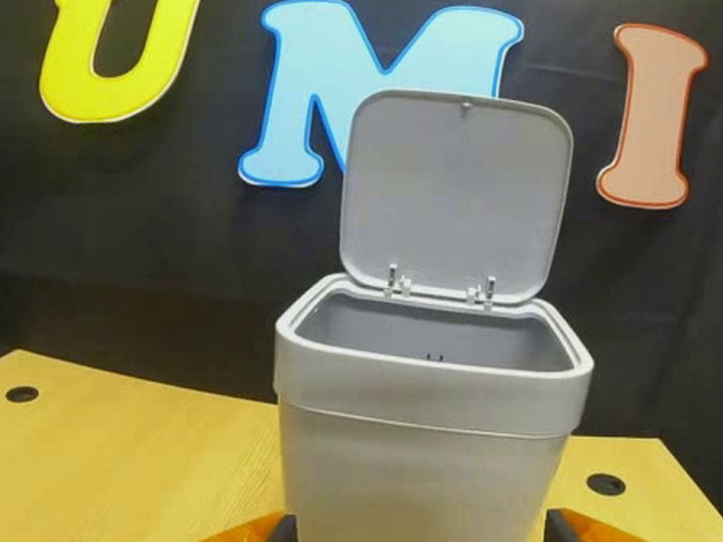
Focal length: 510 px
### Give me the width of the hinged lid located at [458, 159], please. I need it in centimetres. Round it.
It measures about 18 cm.

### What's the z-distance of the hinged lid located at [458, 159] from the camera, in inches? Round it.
Its depth is about 16 in.

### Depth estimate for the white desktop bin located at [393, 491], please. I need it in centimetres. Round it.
It's about 30 cm away.

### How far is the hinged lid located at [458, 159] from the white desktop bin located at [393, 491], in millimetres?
My estimate is 287 mm.

